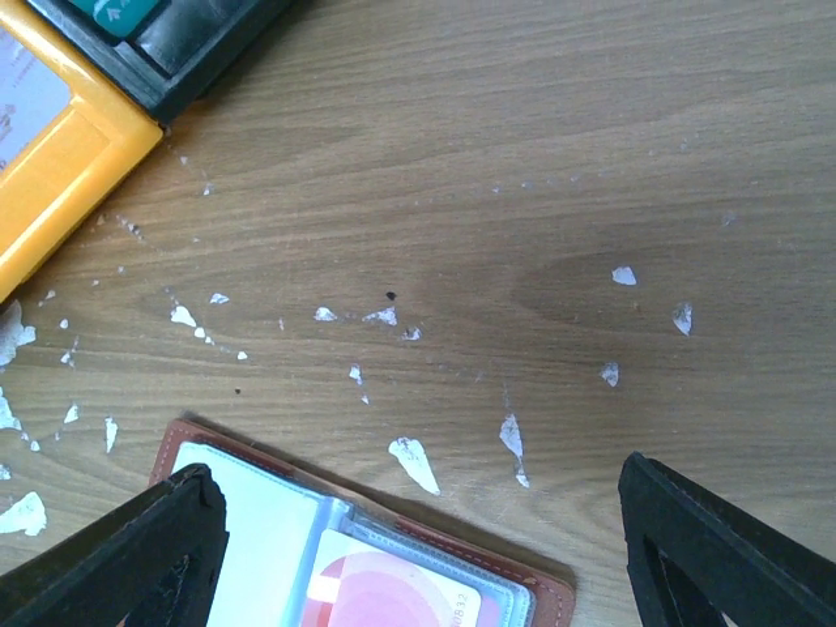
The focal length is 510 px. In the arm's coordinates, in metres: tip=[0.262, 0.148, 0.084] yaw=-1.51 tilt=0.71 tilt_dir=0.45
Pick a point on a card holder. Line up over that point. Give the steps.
Card holder: at (308, 538)
Spot straight below the gripper: (495, 457)
Offset right in the picture ≈ -0.062 m
Offset up in the picture ≈ -0.026 m
Picture right, in the arm's axes = (cos(yaw), sin(yaw)) = (cos(-1.51), sin(-1.51)) = (0.061, -0.998)
Picture up, in the arm's axes = (-sin(yaw), cos(yaw)) = (0.998, 0.061)
Move = offset right × picture right + offset up × picture up = -0.062 × (0.061, -0.998) + (-0.026) × (0.998, 0.061) = (-0.030, 0.060) m
Goal = tip + move = (0.262, 0.148) + (-0.030, 0.060) = (0.232, 0.208) m
Length of the move = √((-0.030)² + 0.060²) = 0.067 m
Lined up to begin with (within 0.02 m)? 0.067 ≥ 0.02, so no
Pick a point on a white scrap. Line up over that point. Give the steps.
White scrap: at (408, 450)
Spot straight below the gripper: (495, 457)
Offset right in the picture ≈ -0.030 m
Offset up in the picture ≈ 0.002 m
Picture right, in the arm's axes = (cos(yaw), sin(yaw)) = (cos(-1.51), sin(-1.51)) = (0.061, -0.998)
Picture up, in the arm's axes = (-sin(yaw), cos(yaw)) = (0.998, 0.061)
Move = offset right × picture right + offset up × picture up = -0.030 × (0.061, -0.998) + 0.002 × (0.998, 0.061) = (0.000, 0.030) m
Goal = tip + move = (0.262, 0.148) + (0.000, 0.030) = (0.262, 0.178) m
Length of the move = √(0.000² + 0.030²) = 0.030 m
Lined up to begin with (within 0.02 m)? 0.030 ≥ 0.02, so no
